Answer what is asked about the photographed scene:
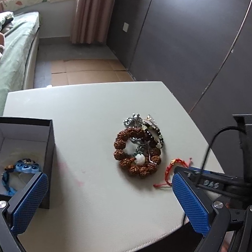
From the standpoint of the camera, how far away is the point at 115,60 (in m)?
1.41

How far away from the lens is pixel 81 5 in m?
1.05

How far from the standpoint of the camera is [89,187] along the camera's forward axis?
20.1cm

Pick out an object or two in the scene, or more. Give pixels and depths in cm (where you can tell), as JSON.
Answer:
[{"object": "brown seed bracelet", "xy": [138, 152]}, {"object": "pale table", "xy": [108, 226], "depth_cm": 16.9}, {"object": "red cord bracelet", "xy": [168, 171]}, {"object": "blue bead bracelet", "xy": [21, 169]}, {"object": "dark wardrobe wall", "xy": [204, 34], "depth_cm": 56.9}]

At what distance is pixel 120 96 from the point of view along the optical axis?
35.1cm

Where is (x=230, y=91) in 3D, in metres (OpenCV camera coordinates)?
(0.472, -0.151, 0.529)

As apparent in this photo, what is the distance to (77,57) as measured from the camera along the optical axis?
4.242ft

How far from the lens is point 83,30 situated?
1302 millimetres

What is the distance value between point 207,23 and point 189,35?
14.1cm

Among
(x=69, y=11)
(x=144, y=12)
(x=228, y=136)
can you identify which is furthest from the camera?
(x=69, y=11)

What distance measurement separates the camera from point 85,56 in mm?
1334

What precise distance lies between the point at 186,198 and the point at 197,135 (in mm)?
282

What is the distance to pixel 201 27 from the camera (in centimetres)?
56.3

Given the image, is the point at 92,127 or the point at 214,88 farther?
the point at 214,88

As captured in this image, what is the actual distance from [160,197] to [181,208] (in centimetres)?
4.6

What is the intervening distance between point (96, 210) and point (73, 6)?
69.66 inches

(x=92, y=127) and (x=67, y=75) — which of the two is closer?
(x=92, y=127)

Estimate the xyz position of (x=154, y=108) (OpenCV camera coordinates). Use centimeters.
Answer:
(6.8, -4.1, 35.3)
